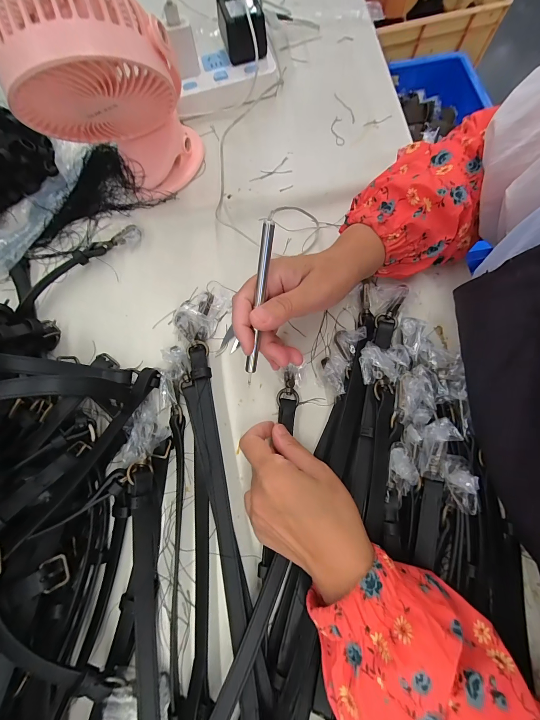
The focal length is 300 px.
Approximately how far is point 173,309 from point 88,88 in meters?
0.19

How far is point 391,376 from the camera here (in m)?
0.29

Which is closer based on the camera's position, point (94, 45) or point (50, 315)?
point (94, 45)

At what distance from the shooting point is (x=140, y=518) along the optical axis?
25.8 cm

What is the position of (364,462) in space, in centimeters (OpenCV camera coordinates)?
(8.8, 9.5, 27.7)

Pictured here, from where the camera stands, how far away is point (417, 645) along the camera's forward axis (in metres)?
0.18

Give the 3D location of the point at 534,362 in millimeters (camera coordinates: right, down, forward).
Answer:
(172, 2, 194)

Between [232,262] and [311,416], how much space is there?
0.652 feet

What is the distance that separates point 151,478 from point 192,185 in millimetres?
337

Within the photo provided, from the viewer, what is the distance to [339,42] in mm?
409

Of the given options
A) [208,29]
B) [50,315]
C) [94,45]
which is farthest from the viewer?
[208,29]

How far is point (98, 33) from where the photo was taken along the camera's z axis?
21.0 centimetres

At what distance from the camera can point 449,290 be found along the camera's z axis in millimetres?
326

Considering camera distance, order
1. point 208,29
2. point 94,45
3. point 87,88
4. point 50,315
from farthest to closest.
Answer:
point 208,29 → point 50,315 → point 87,88 → point 94,45

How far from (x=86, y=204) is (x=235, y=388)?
29.3cm

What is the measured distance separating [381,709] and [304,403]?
0.21m

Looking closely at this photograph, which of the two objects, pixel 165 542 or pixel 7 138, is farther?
pixel 7 138

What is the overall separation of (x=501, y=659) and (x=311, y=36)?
70.5 cm

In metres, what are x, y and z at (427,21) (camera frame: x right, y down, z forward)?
(0.436, -0.934, 0.824)

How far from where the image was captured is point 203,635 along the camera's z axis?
25.8cm

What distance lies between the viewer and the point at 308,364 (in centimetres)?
32.1

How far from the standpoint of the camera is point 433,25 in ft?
2.75

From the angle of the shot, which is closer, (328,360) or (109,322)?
(328,360)
